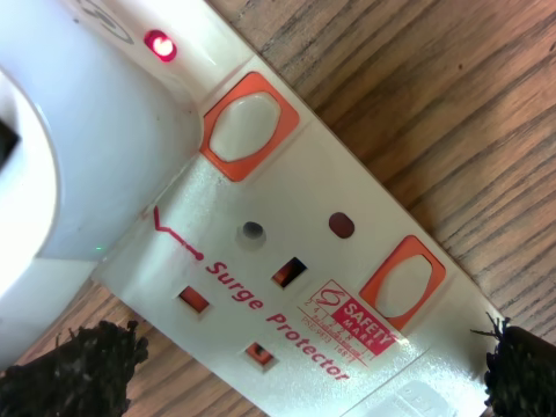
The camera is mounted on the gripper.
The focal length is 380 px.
1. Give me the width of the orange switch at x=403, y=283, please. (in cm) Answer in a sentence.
The estimated width of the orange switch at x=403, y=283 is 2.0cm.
